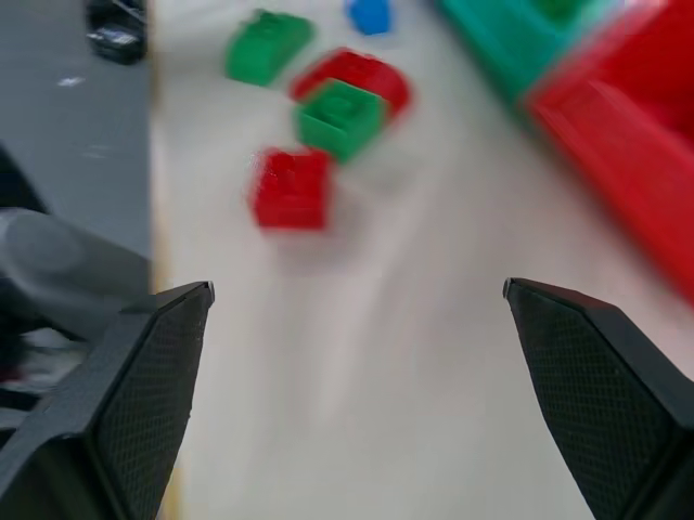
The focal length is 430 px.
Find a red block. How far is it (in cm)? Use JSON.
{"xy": [370, 75], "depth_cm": 22.4}
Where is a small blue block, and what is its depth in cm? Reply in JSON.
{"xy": [370, 18], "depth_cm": 27.6}
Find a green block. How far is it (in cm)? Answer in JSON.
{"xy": [261, 49], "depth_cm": 24.6}
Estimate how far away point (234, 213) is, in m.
0.198
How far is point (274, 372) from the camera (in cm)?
15.3
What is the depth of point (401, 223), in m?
0.189
